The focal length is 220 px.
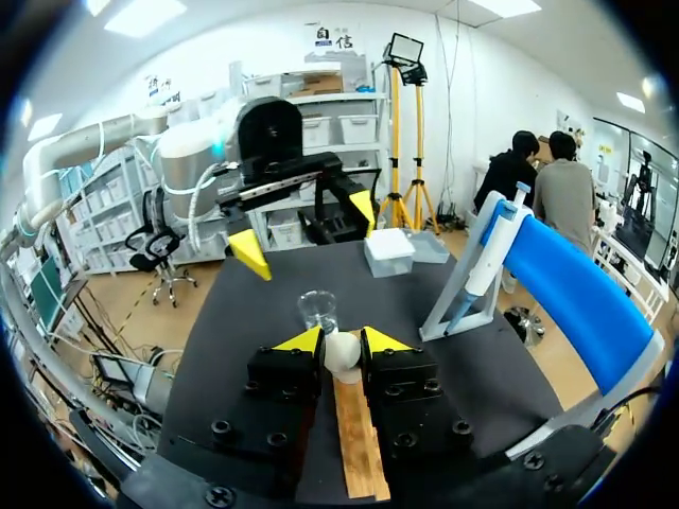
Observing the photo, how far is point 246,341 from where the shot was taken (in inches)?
15.37

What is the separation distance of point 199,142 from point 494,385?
60.8 cm

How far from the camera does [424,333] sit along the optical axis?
368mm

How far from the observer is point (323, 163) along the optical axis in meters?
0.218

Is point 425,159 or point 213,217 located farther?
point 425,159

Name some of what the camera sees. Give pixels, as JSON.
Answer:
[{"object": "small white stopper", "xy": [340, 351]}]

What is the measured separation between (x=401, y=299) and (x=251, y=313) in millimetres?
335

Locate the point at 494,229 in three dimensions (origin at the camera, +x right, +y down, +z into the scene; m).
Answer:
(0.165, -0.021, 0.205)

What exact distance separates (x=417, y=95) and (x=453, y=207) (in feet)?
4.809

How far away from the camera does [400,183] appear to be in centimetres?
227.1

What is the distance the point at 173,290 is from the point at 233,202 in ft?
7.241

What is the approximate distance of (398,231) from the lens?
59.6 cm

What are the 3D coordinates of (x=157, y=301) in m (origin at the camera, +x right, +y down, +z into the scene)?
(-1.762, 0.501, 1.525)

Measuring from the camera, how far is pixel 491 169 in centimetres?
124.8

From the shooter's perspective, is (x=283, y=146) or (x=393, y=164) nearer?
(x=283, y=146)

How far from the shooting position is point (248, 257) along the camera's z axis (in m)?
0.148

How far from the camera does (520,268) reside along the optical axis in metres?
0.193

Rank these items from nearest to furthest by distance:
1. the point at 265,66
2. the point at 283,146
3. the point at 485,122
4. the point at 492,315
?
the point at 283,146, the point at 492,315, the point at 265,66, the point at 485,122
